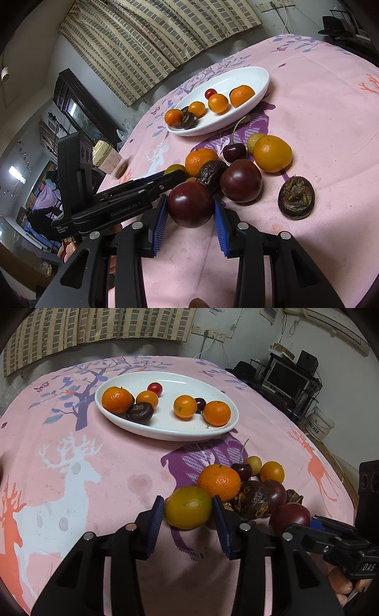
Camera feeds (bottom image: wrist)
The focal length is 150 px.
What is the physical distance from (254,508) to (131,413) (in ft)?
0.59

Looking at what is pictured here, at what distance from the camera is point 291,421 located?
0.39 meters

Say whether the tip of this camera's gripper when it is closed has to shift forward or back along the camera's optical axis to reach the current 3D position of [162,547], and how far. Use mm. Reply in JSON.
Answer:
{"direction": "back", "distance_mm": 21}

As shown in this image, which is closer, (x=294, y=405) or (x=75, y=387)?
(x=75, y=387)

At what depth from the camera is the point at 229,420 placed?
22.8cm

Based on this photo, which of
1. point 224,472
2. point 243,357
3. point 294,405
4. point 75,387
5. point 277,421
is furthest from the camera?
point 243,357

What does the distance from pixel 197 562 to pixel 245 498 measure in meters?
0.07

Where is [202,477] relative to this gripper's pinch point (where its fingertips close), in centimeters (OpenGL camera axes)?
(1.5, 2.2, -0.7)

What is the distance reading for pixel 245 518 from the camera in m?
0.13

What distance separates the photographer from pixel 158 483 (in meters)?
0.15

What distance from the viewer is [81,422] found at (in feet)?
0.59

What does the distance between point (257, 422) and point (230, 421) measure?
0.12 meters

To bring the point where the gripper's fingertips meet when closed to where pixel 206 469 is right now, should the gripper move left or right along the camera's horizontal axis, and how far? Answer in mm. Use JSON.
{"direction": "right", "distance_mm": 19}

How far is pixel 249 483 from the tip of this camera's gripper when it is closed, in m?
0.06

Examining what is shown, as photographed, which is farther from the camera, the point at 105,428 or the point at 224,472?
the point at 105,428

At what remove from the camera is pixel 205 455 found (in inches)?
7.59

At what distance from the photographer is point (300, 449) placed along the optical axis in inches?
11.13

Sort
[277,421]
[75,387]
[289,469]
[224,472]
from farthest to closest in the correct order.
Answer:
[277,421] > [75,387] > [289,469] > [224,472]

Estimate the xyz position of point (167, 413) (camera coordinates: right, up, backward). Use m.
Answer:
(-0.033, 0.085, -0.231)

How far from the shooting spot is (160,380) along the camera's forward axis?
30.3 cm

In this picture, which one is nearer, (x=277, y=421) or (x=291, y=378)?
(x=277, y=421)

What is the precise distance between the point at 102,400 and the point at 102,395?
5.6cm

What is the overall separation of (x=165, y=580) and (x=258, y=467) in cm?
17.0

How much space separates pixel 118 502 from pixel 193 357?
126.8 centimetres

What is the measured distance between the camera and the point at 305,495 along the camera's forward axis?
186mm

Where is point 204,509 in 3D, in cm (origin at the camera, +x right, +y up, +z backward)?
(1.4, -3.7, -11.3)

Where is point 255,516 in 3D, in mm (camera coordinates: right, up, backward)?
(64, -50, -121)
